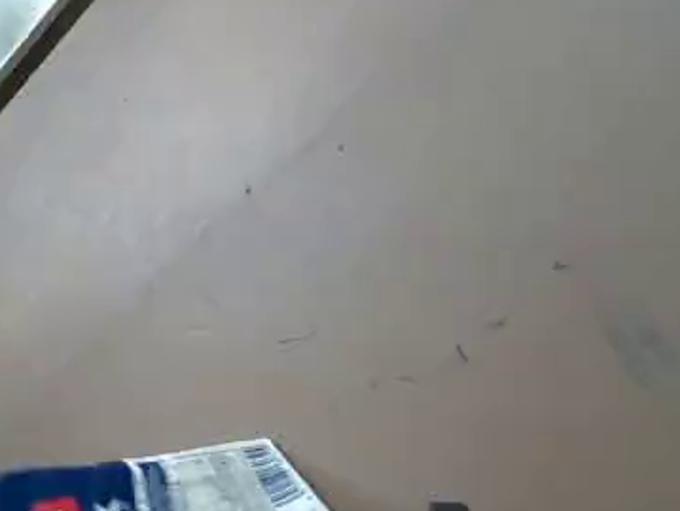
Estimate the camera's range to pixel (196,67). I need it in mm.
425 mm.

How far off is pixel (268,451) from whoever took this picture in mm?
348 mm.

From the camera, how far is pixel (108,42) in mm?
459 mm.

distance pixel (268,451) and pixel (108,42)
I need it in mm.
281 mm.

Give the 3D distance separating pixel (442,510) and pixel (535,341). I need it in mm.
195 mm.

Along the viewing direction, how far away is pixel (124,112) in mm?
442 mm.

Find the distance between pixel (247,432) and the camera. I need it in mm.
365 mm.

